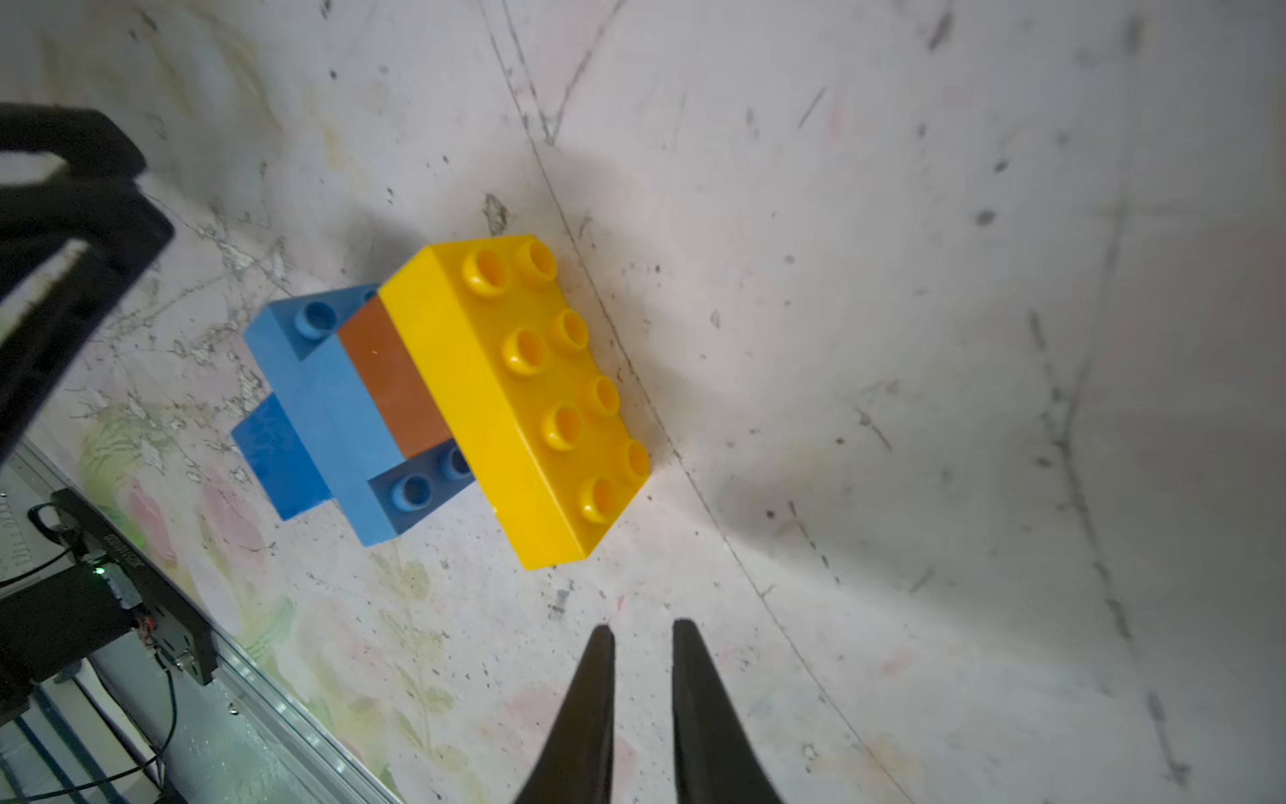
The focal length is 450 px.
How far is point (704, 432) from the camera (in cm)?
10.6
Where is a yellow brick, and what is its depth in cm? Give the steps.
Location: (493, 333)
Endpoints: (451, 430), (591, 358)
Span in the image = √((591 − 451)² + (430 − 358)²) = 157 px
True span ≈ 3.4 cm
Distance = focal length × true span / span in the image = 450 × 3.4 / 157 = 9.7 cm
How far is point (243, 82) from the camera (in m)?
0.14
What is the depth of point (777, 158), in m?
0.08
